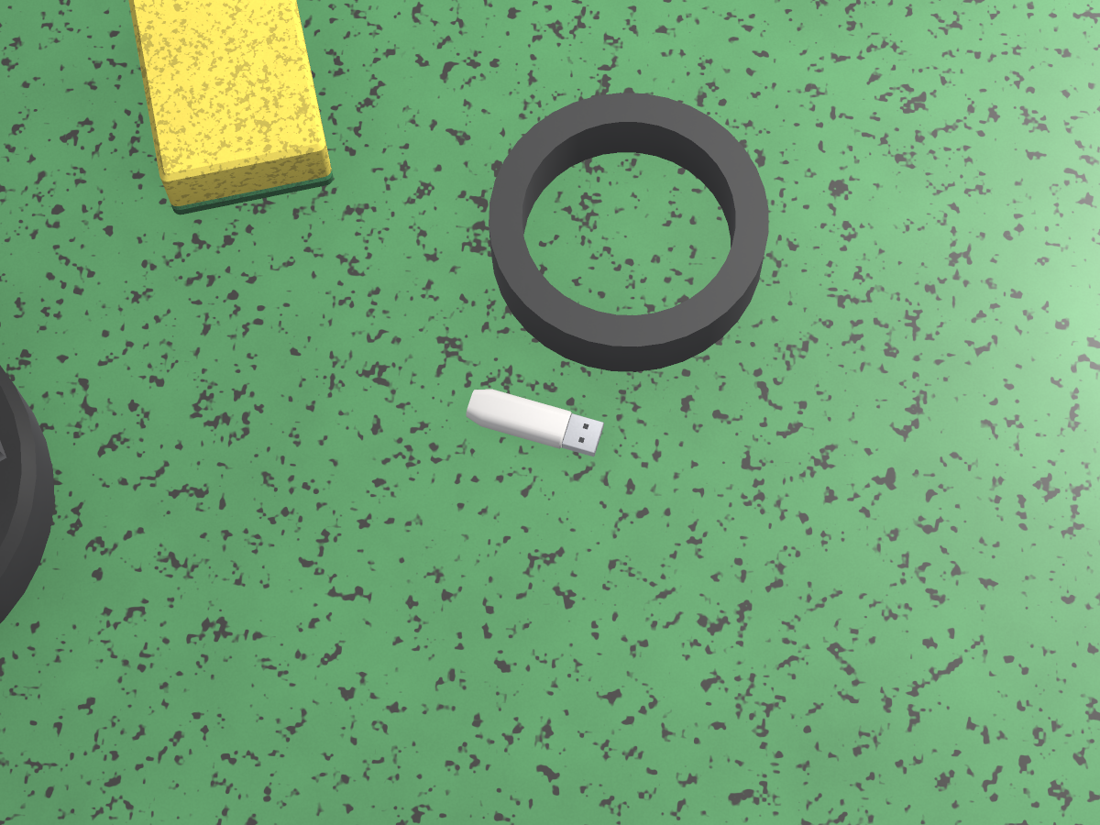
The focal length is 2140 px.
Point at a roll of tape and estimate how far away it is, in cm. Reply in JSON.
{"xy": [629, 134], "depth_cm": 78.0}
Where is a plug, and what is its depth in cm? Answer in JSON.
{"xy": [534, 421], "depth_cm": 74.8}
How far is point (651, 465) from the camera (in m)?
0.751
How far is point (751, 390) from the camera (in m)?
0.761
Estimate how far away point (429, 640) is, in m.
0.730
